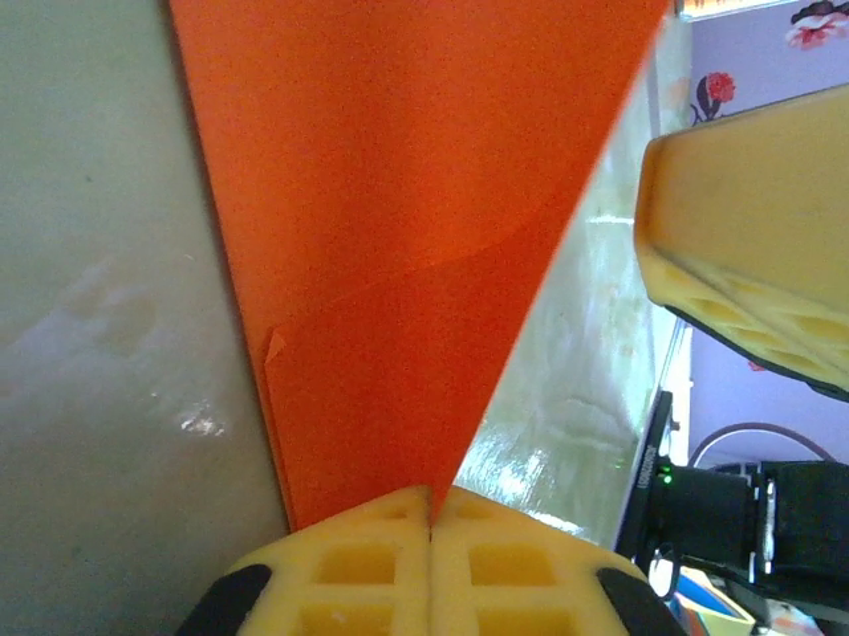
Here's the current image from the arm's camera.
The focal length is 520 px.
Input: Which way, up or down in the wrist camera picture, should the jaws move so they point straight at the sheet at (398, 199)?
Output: up
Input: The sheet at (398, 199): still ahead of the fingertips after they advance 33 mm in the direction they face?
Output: nope
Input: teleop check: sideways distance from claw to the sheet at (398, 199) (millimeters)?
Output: left: 6 mm
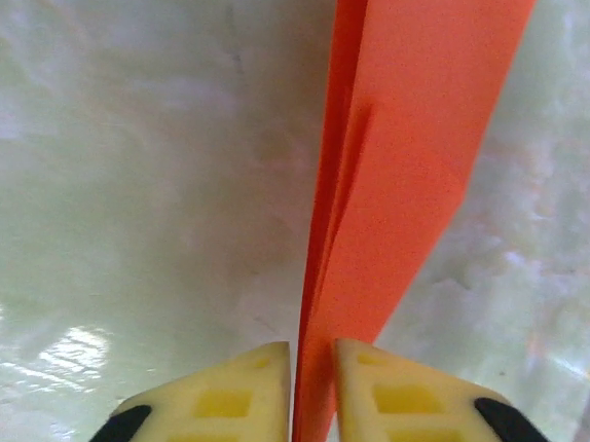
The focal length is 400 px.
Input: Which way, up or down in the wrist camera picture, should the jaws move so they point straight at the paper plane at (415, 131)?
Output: up
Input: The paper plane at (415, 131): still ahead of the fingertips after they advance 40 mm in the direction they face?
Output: yep
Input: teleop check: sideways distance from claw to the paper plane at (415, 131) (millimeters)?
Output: right: 39 mm
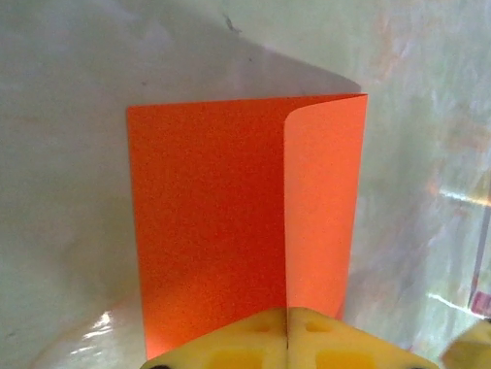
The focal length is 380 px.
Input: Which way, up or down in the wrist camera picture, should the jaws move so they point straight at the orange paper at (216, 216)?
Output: up
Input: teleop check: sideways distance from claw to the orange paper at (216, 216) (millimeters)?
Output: left: 17 mm
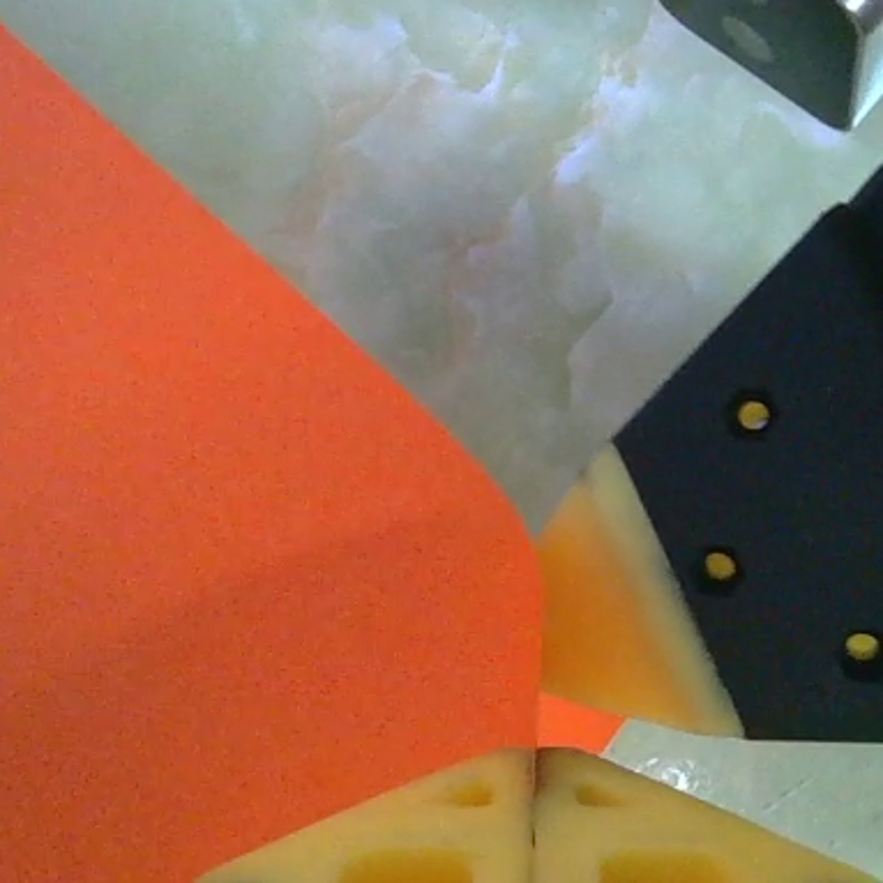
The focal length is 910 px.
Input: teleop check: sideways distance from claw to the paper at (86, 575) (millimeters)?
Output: left: 68 mm
